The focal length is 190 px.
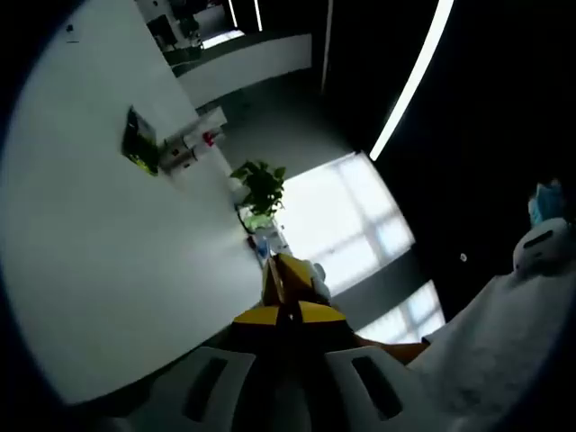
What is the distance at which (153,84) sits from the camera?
1.283 feet

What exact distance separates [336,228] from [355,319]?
4.332 ft

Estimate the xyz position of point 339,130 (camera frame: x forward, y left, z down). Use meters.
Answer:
(2.974, -0.831, -1.475)

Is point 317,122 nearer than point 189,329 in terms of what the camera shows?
No

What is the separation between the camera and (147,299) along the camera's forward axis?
175 mm

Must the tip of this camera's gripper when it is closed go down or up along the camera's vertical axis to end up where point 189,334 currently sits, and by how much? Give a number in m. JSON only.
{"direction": "down", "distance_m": 0.128}

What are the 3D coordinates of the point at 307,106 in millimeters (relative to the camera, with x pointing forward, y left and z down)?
(3104, -295, -2013)

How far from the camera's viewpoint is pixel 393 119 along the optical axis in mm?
1706

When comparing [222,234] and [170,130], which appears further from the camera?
[222,234]

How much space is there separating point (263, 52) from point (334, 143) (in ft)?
6.135

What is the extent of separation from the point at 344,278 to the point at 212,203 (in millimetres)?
2200

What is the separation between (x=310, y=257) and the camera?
2.505 meters

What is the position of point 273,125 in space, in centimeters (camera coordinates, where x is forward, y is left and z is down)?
(298.1, 30.8, -153.5)

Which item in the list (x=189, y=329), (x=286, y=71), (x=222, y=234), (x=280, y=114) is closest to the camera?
(x=189, y=329)

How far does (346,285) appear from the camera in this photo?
2.388 metres

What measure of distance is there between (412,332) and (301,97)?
4531mm

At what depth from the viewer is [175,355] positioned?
160 mm

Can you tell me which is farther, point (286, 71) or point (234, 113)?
point (234, 113)

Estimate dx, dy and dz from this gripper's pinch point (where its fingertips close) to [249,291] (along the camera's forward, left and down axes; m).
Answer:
(0.506, 0.145, 0.215)

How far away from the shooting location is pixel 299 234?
8.485 ft

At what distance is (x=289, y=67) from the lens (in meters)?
2.446

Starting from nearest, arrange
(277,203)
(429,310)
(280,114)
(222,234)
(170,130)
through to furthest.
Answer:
(170,130) < (222,234) < (277,203) < (429,310) < (280,114)

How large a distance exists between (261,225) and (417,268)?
2476mm

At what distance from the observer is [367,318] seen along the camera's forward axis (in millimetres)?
2231

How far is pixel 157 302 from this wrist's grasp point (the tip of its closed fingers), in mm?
201

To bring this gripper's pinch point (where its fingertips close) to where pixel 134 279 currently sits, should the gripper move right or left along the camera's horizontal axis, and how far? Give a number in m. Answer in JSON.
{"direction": "left", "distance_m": 0.194}

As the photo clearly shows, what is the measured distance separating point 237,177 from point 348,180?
1.971 m
